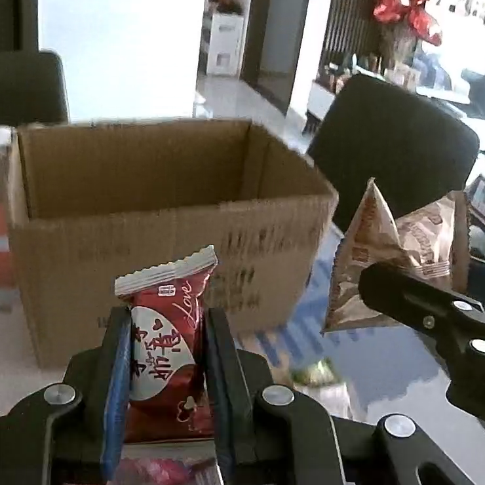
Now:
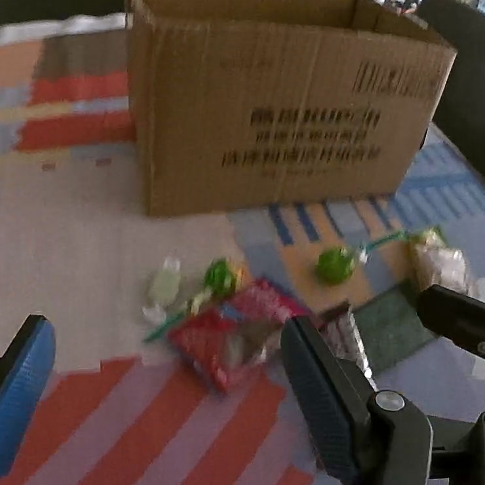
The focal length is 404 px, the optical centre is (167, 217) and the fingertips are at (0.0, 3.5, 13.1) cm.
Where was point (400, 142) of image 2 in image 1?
[282, 287]
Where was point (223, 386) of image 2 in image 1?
out of view
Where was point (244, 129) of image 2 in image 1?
[113, 300]
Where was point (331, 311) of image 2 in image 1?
[199, 464]
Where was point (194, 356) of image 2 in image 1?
out of view
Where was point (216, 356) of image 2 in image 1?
out of view
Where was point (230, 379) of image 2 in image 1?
out of view
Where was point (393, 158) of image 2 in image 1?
[276, 300]
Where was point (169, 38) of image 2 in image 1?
[31, 236]
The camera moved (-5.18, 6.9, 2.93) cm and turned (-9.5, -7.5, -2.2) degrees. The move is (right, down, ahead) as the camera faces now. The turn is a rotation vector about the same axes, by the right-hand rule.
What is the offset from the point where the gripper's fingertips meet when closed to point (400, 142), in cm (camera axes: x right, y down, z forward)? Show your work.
In image 1: (282, 287)
Lens distortion: too large to triangulate
Estimated depth ≈ 28.0 cm
Right of the camera ≈ 18.6 cm
Down from the camera ≈ -6.0 cm
Offset = (right, down, depth) − fingertips = (18.6, -6.0, 28.0) − (0.0, 3.5, 13.1) = (18.6, -9.5, 14.9) cm
Between the fingers? no
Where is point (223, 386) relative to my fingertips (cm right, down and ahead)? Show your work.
In image 1: out of view, so can't triangulate
Estimated depth ≈ 20.2 cm
Right of the camera ≈ 3.0 cm
Down from the camera ≈ 9.0 cm
Offset = (right, down, depth) − fingertips = (3.0, 9.0, 20.2) − (0.0, 3.5, 13.1) = (3.0, 5.5, 7.1) cm
Between the fingers? no
